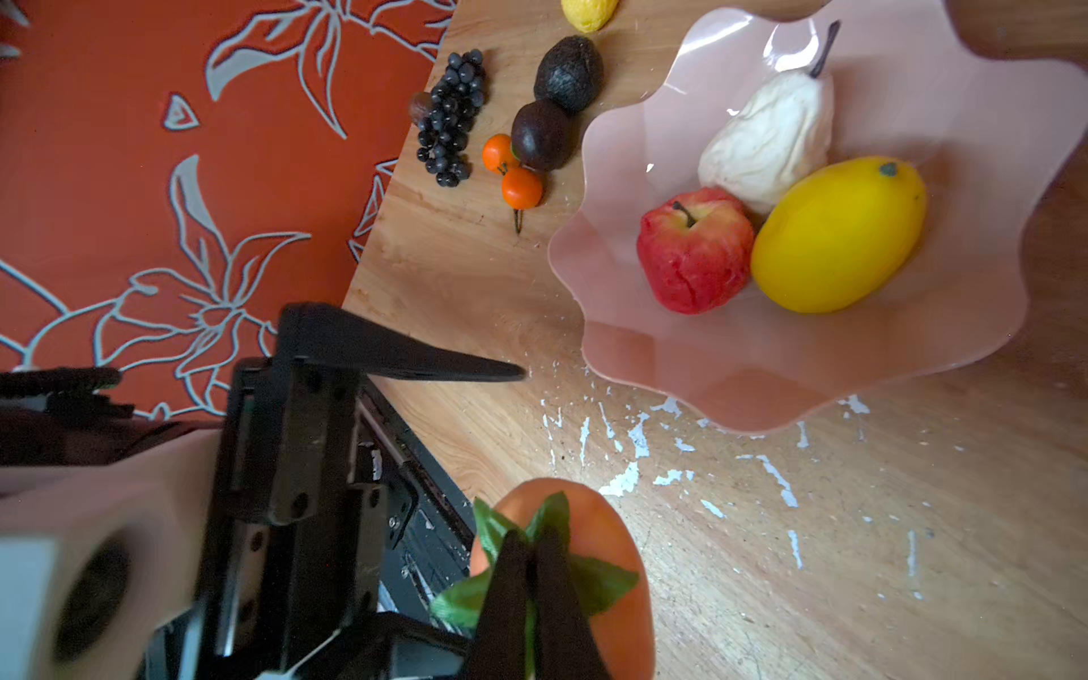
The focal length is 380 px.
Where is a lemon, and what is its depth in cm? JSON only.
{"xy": [836, 235], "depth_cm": 17.5}
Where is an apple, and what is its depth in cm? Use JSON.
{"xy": [695, 254], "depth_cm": 22.3}
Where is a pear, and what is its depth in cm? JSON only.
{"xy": [771, 135], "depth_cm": 20.9}
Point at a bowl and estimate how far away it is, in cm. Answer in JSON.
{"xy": [735, 377], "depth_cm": 23.2}
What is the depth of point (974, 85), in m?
0.180
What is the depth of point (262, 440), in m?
0.129
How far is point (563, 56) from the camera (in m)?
0.354
